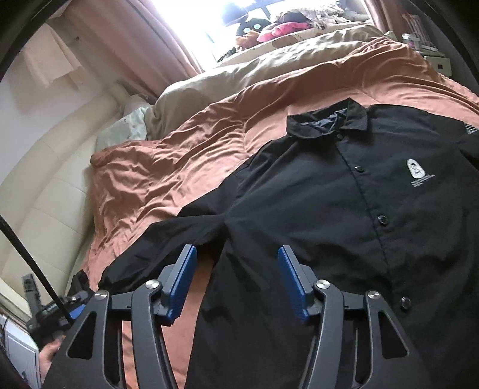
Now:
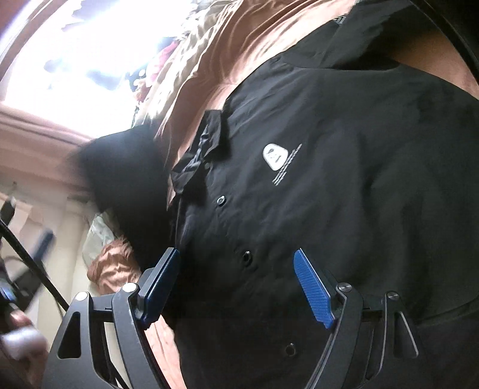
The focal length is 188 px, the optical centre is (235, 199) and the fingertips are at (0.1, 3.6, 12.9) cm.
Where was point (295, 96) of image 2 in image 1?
[433, 146]
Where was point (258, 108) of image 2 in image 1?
[402, 131]
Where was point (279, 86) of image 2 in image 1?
[422, 131]
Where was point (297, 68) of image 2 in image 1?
[437, 132]
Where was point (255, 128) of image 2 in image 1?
[398, 142]
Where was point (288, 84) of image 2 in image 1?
[429, 135]
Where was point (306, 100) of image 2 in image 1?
[440, 154]
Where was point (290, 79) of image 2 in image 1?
[431, 134]
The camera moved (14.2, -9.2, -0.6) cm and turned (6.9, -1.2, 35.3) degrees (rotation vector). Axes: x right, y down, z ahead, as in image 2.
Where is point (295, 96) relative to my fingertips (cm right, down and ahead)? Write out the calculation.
Same point in image 1: (433, 146)
Lens distortion: too large to triangulate
Depth ≈ 18.6 cm
Right of the camera ≈ 6.9 cm
Down from the camera ≈ -11.9 cm
Offset = (right, down, depth) - fingertips = (6.9, -11.9, 18.6) - (0.1, 3.6, 12.9) = (6.8, -15.5, 5.7) cm
Between the fingers? no
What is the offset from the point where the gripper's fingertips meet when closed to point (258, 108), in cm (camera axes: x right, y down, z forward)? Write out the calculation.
Same point in image 1: (402, 131)
Lens distortion: too large to triangulate
Depth ≈ 23.7 cm
Right of the camera ≈ 3.1 cm
Down from the camera ≈ -12.6 cm
Offset = (right, down, depth) - fingertips = (3.1, -12.6, 23.7) - (0.1, 3.6, 12.9) = (3.0, -16.2, 10.8) cm
Between the fingers? no
